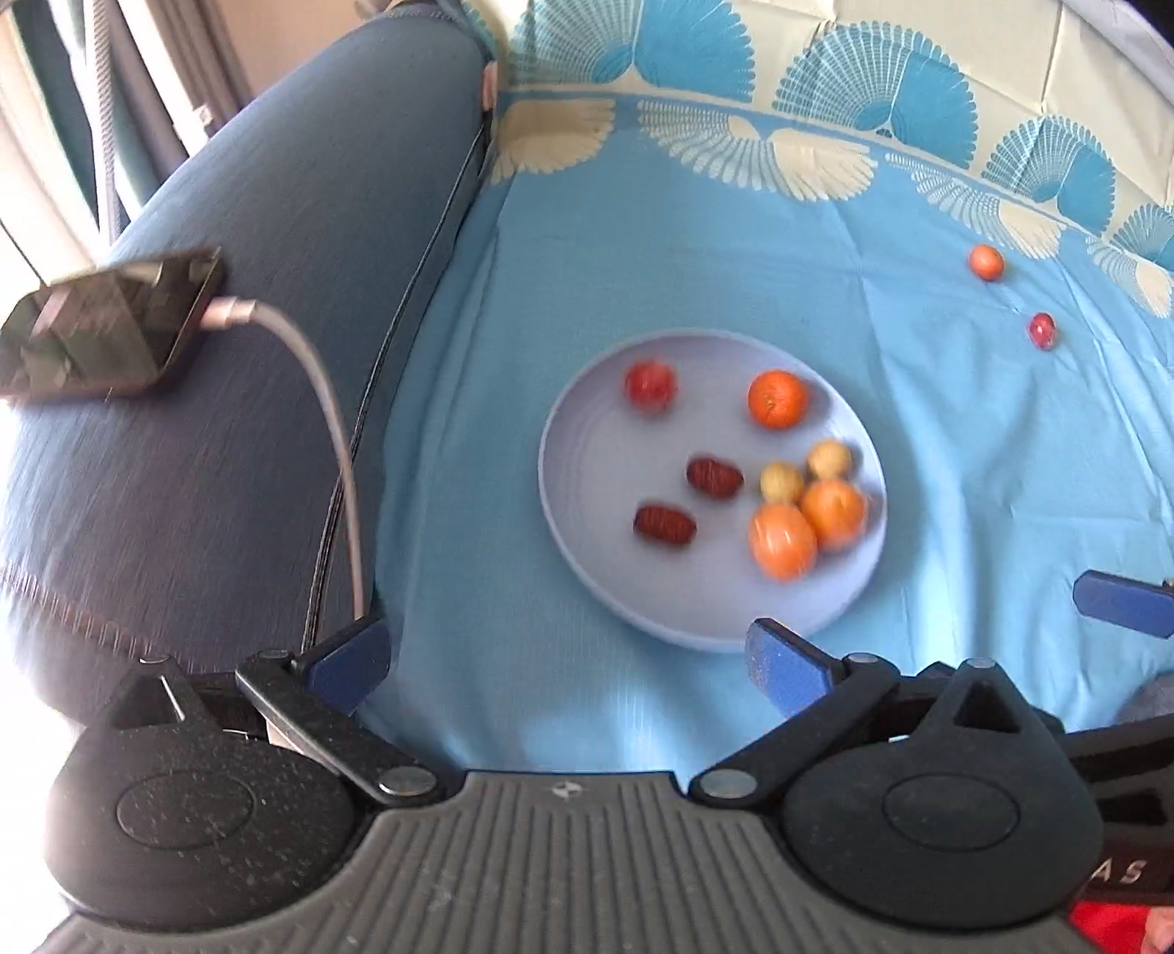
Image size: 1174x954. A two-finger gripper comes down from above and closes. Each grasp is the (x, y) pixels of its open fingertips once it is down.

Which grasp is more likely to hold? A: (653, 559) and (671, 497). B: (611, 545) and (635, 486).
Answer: A

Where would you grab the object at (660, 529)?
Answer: [[654, 563], [672, 495]]

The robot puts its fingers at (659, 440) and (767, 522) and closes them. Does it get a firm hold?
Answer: No

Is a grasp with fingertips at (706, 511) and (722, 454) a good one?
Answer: Yes

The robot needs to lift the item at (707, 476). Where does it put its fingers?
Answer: [[690, 506], [736, 458]]

